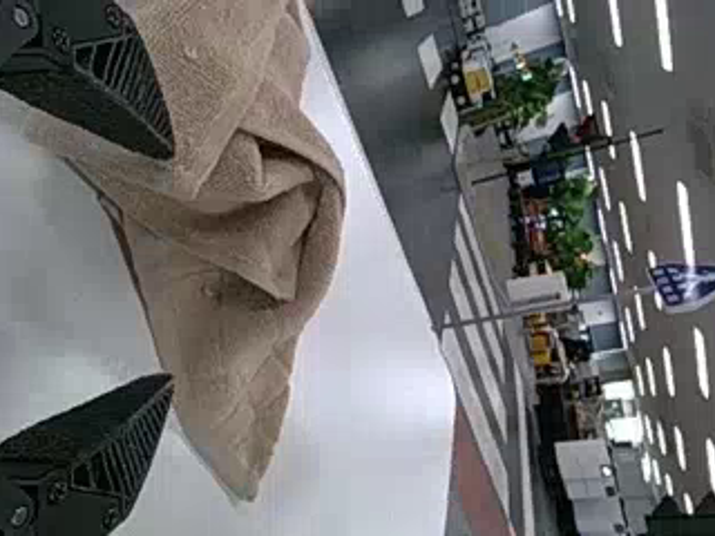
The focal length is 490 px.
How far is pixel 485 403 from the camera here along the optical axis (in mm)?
5060

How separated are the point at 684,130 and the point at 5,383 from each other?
6.839m

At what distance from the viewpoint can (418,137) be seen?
5.038 m

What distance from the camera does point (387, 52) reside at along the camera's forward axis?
15.235ft

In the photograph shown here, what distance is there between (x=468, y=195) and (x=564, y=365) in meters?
3.932

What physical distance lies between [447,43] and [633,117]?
355.6cm

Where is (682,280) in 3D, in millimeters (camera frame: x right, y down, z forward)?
(2009, 76, 2954)

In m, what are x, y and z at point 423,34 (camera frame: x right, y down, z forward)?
(0.945, -3.341, 6.870)

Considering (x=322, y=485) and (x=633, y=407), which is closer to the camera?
(x=322, y=485)

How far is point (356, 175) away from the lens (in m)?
0.615

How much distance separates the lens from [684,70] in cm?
508.5

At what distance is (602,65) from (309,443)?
35.411 ft

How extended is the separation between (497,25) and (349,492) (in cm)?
1481.6

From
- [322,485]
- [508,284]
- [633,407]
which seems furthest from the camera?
[633,407]

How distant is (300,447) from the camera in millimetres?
405

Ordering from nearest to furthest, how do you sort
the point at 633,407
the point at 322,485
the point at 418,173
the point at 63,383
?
1. the point at 63,383
2. the point at 322,485
3. the point at 418,173
4. the point at 633,407

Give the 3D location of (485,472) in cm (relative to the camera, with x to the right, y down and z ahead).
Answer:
(118.6, 188.6, 444.4)

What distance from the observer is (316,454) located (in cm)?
42.0

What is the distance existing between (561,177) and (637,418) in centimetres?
588.3

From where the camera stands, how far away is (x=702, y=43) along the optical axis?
4460 millimetres

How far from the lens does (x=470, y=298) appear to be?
5377 mm

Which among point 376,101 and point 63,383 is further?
point 376,101

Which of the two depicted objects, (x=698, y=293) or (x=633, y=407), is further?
(x=633, y=407)
